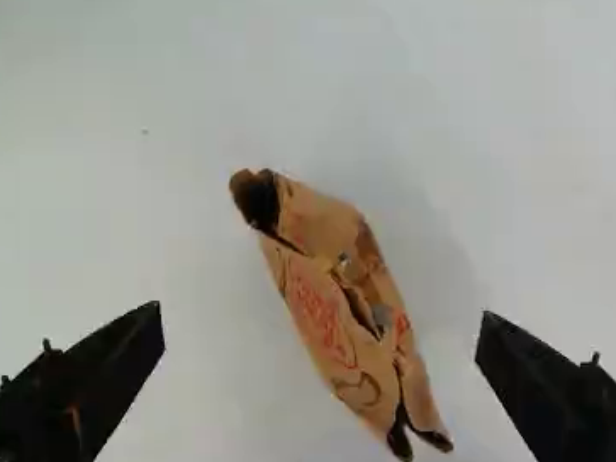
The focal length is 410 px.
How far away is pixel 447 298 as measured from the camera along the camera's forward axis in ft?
2.498

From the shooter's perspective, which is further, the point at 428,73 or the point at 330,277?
the point at 428,73

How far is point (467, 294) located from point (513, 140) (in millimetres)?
305

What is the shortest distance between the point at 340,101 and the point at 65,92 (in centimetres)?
56.1

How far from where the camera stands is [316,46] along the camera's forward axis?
797mm

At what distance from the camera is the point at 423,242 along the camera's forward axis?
76.8cm

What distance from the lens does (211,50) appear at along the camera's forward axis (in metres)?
0.815

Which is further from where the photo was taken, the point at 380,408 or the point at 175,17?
the point at 175,17

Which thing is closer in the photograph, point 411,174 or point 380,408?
point 380,408

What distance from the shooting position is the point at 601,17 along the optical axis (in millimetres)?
754

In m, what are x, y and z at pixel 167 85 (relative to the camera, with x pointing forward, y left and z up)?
(0.820, 0.282, 0.293)

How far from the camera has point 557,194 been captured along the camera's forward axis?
749mm

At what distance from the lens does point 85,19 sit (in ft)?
2.750

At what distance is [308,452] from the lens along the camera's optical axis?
776 millimetres

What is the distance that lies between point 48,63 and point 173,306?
1.845ft

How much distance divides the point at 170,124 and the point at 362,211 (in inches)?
16.48

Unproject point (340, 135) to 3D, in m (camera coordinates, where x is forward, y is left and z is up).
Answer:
(0.788, -0.063, 0.188)

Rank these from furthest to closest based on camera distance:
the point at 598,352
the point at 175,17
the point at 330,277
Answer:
1. the point at 175,17
2. the point at 598,352
3. the point at 330,277

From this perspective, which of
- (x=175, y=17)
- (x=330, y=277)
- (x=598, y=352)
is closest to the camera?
(x=330, y=277)

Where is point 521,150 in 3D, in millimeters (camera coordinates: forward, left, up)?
(758, -404, 154)

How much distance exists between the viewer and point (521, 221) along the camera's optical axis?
2.471 feet

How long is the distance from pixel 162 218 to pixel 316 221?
0.420 meters

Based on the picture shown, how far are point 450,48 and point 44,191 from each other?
85.5 cm
